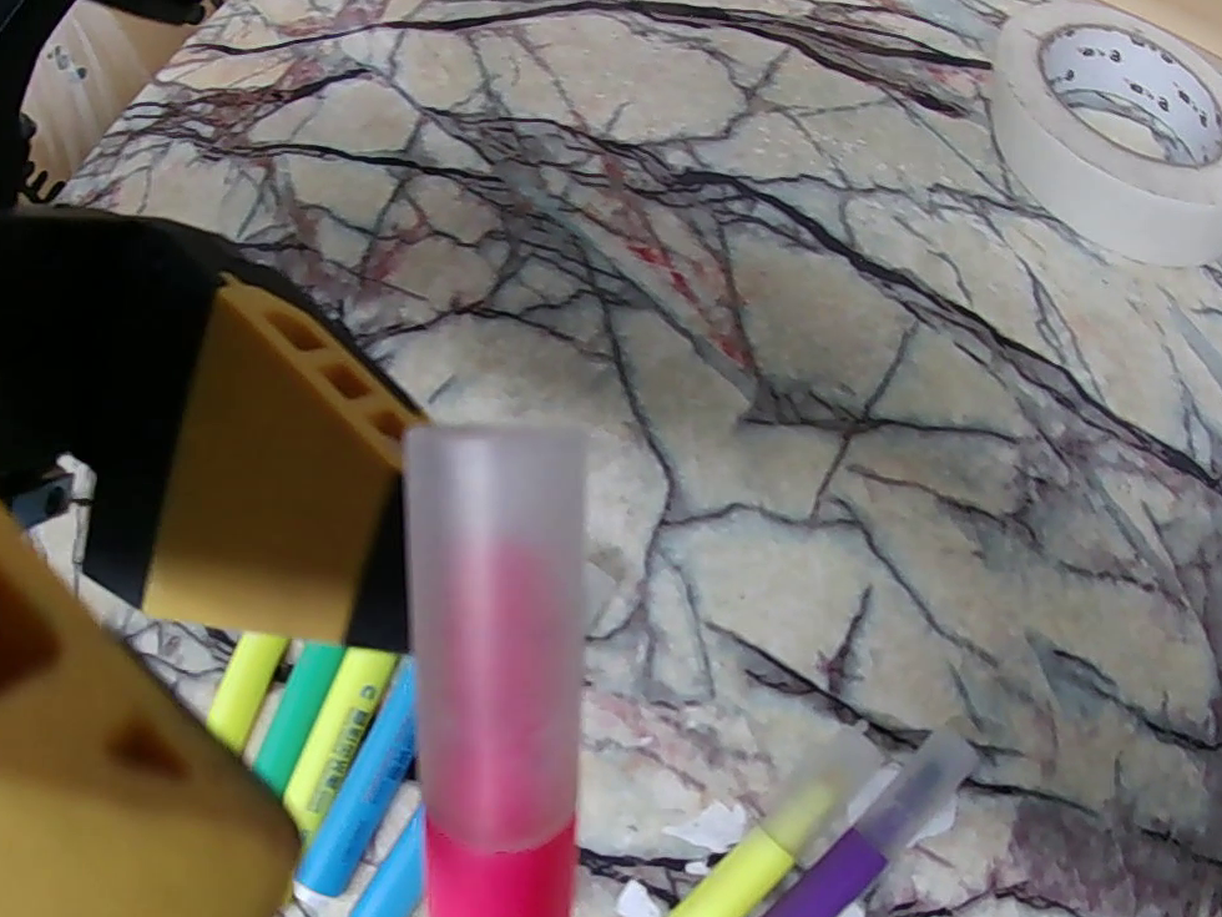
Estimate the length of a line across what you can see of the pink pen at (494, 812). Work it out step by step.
True size ≈ 1.3 cm
Edge pixels: (425, 812), (574, 812)
Size in pixels = 574 - 425 = 149 px
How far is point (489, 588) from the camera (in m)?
0.06
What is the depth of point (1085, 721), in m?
0.18
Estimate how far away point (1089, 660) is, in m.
0.19
